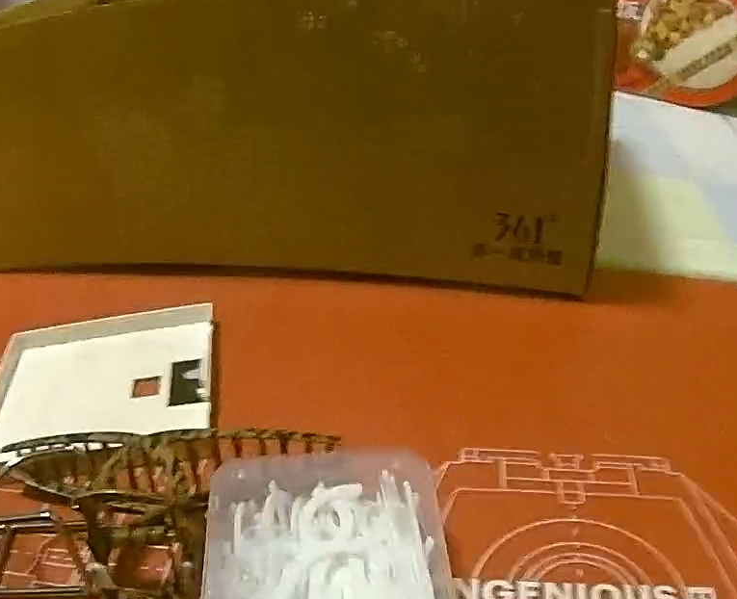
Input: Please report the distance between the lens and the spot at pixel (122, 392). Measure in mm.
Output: 253 millimeters
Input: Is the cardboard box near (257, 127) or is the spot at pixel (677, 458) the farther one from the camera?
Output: the cardboard box near (257, 127)
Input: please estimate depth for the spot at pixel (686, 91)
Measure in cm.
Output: 56.3 centimeters
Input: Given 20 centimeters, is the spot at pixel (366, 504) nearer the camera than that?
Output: yes
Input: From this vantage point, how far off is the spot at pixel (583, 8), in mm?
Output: 235 millimeters
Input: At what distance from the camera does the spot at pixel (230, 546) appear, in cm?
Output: 14.1 centimeters
